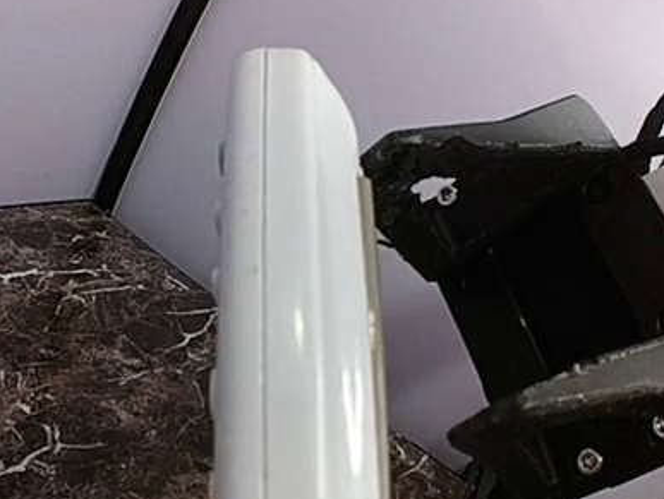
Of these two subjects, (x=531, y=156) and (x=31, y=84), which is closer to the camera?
(x=531, y=156)

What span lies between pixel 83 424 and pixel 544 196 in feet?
1.48

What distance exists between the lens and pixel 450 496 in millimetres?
665

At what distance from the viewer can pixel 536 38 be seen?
0.71 metres

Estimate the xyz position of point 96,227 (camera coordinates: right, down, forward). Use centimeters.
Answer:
(-34.5, -3.7, 82.2)

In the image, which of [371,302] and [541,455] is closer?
[371,302]

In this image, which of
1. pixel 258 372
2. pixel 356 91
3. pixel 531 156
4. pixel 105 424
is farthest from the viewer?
pixel 356 91

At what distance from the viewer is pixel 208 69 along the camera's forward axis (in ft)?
2.92

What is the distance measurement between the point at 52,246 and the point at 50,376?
26.4 cm

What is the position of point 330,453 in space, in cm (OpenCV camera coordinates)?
(0.0, 2.3, 6.5)

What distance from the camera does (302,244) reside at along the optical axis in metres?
0.08

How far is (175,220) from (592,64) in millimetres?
669

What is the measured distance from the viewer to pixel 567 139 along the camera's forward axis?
0.14m

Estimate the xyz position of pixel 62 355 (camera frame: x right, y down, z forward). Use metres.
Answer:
(-0.267, 0.102, 0.534)

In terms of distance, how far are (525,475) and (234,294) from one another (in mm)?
87

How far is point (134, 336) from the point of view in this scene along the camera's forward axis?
0.63 meters

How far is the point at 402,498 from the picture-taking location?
2.016 feet

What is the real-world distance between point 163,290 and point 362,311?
0.72 m

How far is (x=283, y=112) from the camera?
0.285 ft

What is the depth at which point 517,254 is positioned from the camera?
0.549 ft

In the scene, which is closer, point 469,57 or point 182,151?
point 469,57

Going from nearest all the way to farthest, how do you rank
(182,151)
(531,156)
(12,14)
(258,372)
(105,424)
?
(258,372), (531,156), (105,424), (12,14), (182,151)

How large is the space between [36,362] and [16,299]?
0.10m
